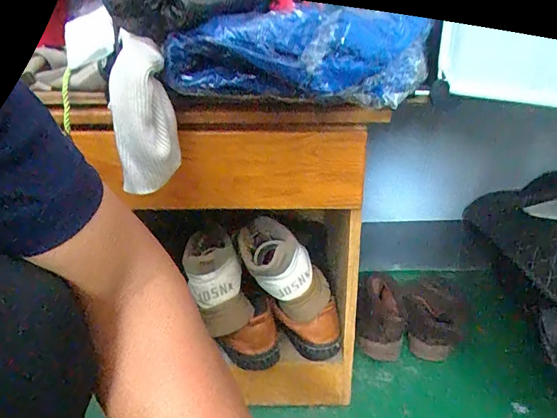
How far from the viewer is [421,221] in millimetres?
1017

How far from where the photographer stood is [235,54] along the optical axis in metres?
0.401

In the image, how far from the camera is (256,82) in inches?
17.40

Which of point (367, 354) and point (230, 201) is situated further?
point (367, 354)

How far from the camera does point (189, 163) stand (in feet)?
1.758

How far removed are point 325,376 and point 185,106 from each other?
465 mm

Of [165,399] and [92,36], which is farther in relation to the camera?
[92,36]

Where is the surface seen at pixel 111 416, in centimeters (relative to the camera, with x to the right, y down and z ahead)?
(-11.4, 14.2, 28.8)

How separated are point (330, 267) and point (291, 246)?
0.235 ft

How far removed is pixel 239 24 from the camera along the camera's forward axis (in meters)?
0.383

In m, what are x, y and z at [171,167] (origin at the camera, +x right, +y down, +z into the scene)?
(-0.118, -0.046, 0.466)

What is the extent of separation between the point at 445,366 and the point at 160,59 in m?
0.705

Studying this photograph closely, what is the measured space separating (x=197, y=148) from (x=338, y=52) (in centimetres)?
22.0

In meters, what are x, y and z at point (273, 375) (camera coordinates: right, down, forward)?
(-0.007, 0.267, 0.675)

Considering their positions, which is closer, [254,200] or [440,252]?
[254,200]

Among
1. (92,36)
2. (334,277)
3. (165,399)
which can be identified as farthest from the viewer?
(334,277)

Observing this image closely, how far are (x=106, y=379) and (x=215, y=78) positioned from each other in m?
0.297

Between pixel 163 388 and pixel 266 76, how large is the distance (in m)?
0.302

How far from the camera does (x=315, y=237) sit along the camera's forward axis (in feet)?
2.100

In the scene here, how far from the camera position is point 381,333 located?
0.811m

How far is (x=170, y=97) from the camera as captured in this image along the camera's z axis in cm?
45.9

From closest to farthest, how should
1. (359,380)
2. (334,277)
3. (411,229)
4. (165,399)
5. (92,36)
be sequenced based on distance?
(165,399), (92,36), (334,277), (359,380), (411,229)

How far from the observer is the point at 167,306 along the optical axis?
28.8cm
